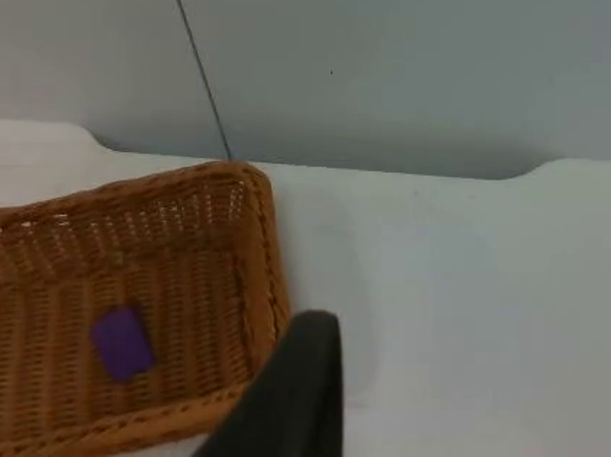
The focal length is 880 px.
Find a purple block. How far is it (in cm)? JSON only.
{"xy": [122, 343], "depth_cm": 59.9}
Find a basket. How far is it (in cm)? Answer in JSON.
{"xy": [5, 399], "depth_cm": 60.5}
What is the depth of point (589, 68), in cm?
64.5
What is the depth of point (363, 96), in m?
0.714
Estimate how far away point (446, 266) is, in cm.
65.9
